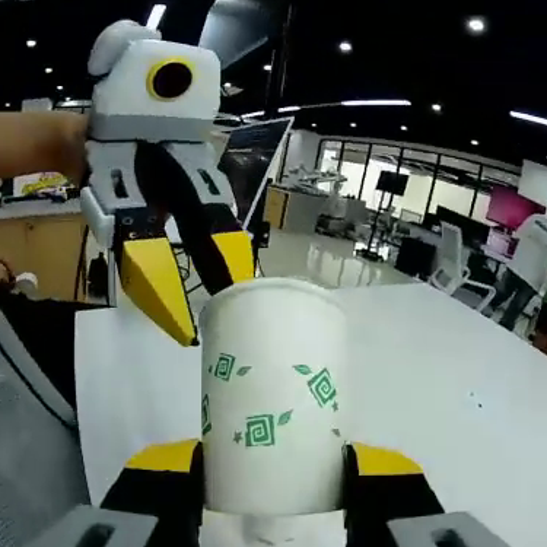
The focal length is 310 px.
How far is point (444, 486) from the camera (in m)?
0.290
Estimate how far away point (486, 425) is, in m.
0.404
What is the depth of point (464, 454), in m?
0.344
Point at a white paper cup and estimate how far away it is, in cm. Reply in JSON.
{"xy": [272, 394], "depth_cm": 9.5}
